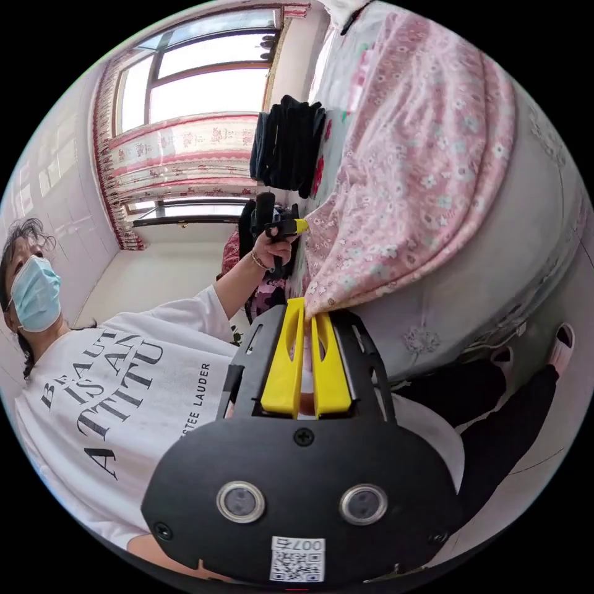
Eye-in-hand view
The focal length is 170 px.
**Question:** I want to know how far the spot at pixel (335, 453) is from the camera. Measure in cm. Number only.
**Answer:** 3.9

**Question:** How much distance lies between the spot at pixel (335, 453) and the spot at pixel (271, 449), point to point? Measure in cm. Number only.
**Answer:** 1.9

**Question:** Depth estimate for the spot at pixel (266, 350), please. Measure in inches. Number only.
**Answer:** 3.2

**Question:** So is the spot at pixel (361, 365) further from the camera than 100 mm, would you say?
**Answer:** No.

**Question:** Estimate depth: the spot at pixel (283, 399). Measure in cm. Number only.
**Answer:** 6.2

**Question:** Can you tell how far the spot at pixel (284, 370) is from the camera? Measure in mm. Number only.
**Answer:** 72

